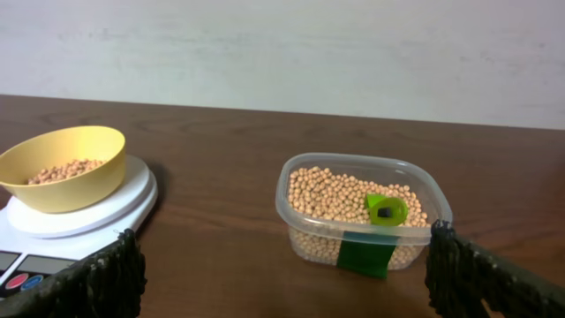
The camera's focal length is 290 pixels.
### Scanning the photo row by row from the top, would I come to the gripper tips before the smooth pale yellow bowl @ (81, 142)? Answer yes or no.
No.

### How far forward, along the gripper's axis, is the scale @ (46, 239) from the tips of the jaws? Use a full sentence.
Projected onto the approach axis, the distance from the fingertips to the scale comes to 5.6 inches.

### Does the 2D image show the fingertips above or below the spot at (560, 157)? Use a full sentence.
The fingertips appear below the spot at (560, 157) in the 2D image.

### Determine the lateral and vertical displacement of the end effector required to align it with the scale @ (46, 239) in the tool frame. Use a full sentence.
In gripper coordinates, pointing the fingers straight at the scale @ (46, 239) calls for a shift of 8.9 inches to the left and 4.5 inches down.

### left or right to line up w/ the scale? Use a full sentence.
The scale lies to the gripper's left.

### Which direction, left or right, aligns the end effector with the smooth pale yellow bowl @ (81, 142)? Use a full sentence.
From the hand's current position, the smooth pale yellow bowl is to the left.

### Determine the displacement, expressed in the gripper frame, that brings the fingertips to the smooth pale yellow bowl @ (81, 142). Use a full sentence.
The TCP reaches the smooth pale yellow bowl @ (81, 142) after a tool-frame translation of 9.6 inches to the left, 2.2 inches down and 9.9 inches forward.

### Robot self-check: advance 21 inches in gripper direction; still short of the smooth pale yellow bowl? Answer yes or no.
No

